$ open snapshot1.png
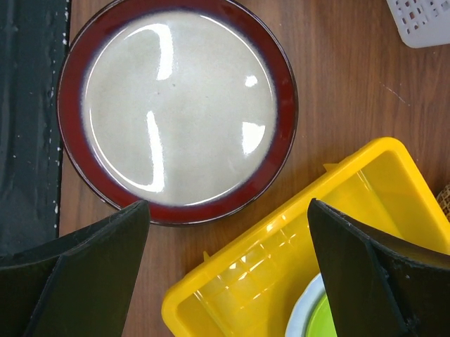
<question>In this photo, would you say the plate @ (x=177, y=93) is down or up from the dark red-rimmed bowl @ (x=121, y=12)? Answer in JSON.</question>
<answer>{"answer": "down"}</answer>
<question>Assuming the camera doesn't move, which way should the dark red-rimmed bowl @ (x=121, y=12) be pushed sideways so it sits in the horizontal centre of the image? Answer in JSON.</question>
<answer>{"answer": "right"}</answer>
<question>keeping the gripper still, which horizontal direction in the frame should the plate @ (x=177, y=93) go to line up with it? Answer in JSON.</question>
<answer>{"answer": "right"}</answer>
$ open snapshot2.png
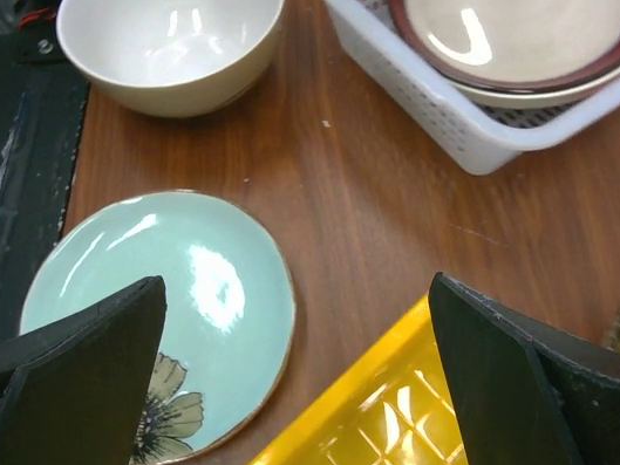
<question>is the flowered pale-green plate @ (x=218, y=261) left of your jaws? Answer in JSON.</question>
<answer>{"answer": true}</answer>
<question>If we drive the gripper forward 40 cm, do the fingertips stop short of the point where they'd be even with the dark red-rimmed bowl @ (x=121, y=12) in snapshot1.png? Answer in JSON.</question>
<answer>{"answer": false}</answer>
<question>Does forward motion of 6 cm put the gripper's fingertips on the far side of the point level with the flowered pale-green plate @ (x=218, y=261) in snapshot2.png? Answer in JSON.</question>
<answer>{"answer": false}</answer>
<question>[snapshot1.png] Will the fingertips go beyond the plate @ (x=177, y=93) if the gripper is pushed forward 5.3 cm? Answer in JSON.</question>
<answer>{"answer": false}</answer>
